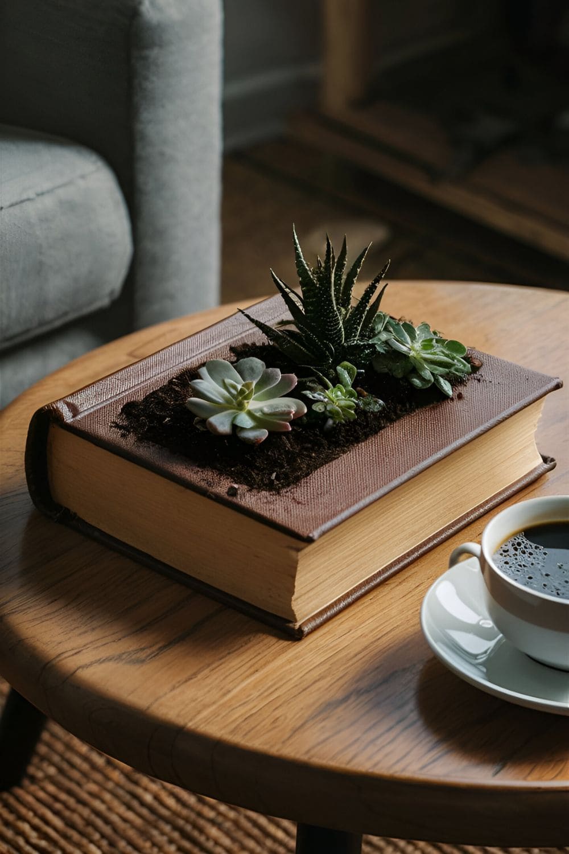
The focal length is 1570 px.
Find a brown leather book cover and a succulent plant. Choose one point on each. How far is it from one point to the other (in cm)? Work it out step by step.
Brown leather book cover: at (316, 488), depth ≈ 89.9 cm
Succulent plant: at (326, 312), depth ≈ 98.8 cm
Offset in the image plane ≈ 10.8 cm
Depth offset = 98.8 − 89.9 = 8.9 cm
Straight-line distance = √(offset in the image plane² + depth offset²) = √(10.8² + 8.9²) = 14.0 cm
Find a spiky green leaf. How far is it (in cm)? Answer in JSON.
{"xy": [339, 273], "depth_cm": 102.8}
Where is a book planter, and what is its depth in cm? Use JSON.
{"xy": [290, 450], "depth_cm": 92.7}
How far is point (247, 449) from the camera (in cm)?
92.7
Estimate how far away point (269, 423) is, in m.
0.93
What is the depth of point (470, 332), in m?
1.21
